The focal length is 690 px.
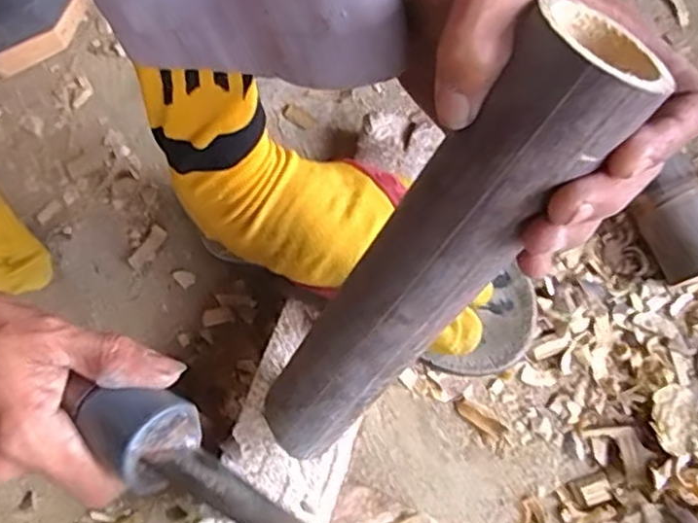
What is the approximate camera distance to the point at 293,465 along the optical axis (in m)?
0.386

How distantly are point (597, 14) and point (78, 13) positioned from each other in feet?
1.393

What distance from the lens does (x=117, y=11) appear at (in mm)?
278

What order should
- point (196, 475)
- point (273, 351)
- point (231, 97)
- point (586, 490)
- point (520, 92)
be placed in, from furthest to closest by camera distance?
point (586, 490) → point (273, 351) → point (231, 97) → point (196, 475) → point (520, 92)

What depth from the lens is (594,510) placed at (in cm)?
43.9

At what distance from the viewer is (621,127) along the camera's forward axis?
0.675 ft

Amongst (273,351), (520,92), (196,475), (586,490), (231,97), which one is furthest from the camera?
(586,490)

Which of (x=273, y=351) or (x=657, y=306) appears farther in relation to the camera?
(x=657, y=306)

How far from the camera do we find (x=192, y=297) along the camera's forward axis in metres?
0.473

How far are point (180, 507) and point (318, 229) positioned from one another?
200mm

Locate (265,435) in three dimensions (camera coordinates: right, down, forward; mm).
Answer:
(-48, 100, 393)

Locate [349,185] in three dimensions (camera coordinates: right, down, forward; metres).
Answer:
(0.000, -0.044, 0.397)

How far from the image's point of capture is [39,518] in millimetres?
427

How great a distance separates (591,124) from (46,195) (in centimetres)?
40.5

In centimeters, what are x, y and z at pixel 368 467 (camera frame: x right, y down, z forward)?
(1.3, 13.4, 45.0)

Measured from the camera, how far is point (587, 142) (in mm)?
209

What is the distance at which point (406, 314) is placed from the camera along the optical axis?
0.272 m

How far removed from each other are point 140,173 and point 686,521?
1.396ft

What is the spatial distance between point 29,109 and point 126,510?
296 mm

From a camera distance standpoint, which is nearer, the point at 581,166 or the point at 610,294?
the point at 581,166

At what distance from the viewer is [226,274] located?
47.9 centimetres

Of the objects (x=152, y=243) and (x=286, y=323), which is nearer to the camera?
(x=286, y=323)

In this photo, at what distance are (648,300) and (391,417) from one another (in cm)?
19.7
